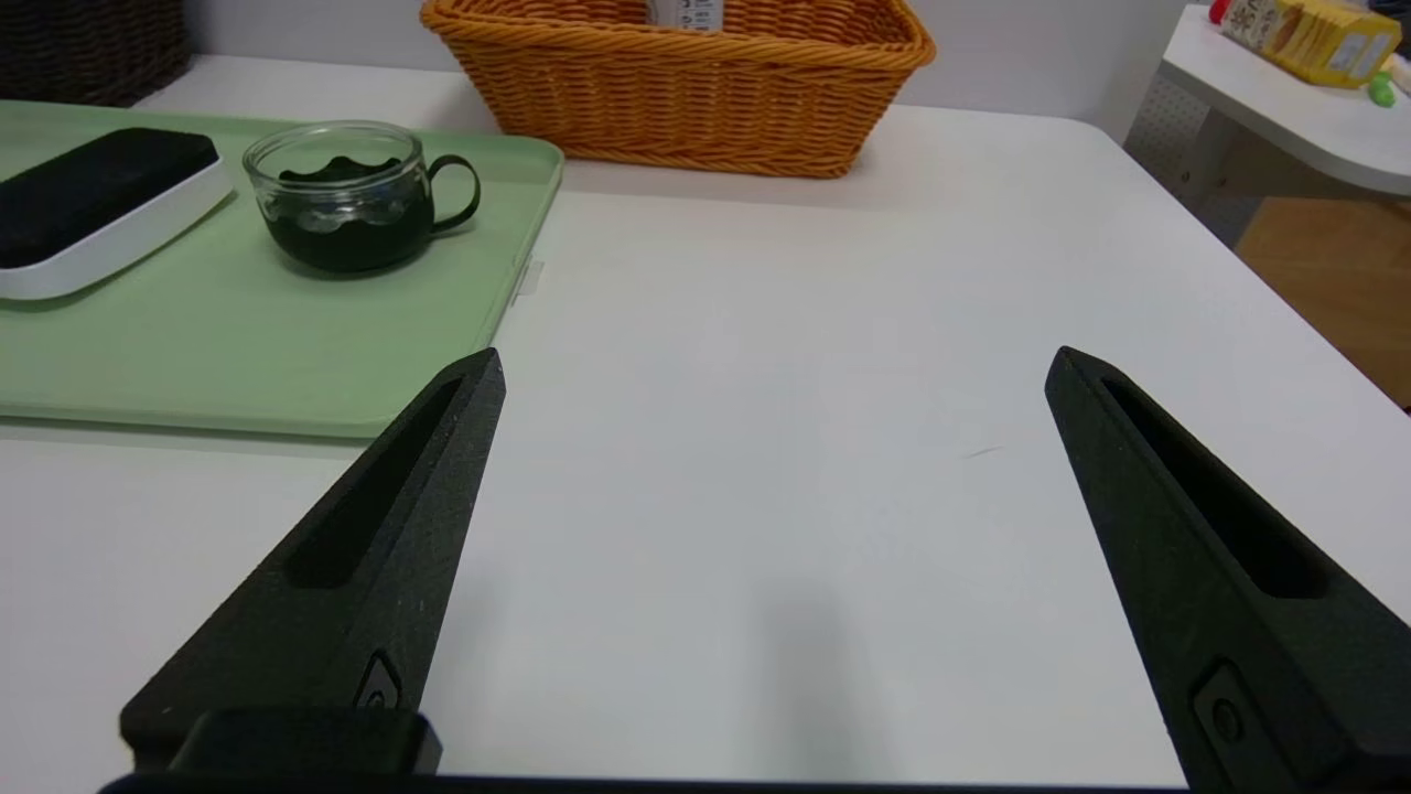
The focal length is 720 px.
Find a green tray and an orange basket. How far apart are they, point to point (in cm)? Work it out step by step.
Green tray: at (217, 340), depth ≈ 30.0 cm
Orange basket: at (756, 97), depth ≈ 41.7 cm
Difference in the image plane ≈ 28.0 cm
Depth difference = 41.7 - 30.0 = 11.7 cm
Distance = √(difference in the image plane² + depth difference²) = √(28.0² + 11.7²) = 30.3 cm
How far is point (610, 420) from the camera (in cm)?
28.3
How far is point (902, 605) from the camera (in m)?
0.227
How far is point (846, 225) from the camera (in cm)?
42.1
